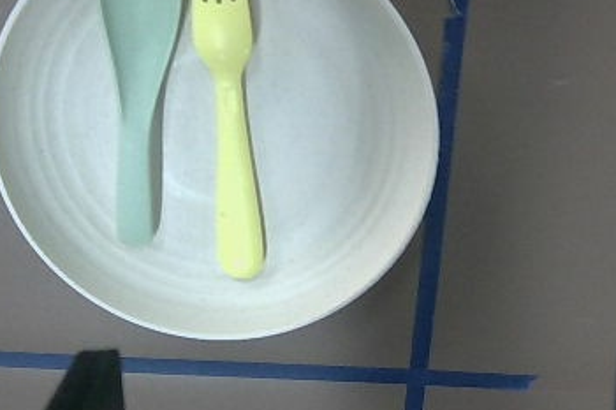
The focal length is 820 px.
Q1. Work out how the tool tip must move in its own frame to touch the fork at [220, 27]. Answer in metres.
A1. Left 0.053 meters, up 0.057 meters, forward 0.206 meters

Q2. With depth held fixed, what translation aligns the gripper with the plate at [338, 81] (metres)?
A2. Left 0.003 meters, up 0.031 meters

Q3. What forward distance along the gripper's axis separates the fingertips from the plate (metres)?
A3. Approx. 0.228 meters

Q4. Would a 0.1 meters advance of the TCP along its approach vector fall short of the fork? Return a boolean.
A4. True

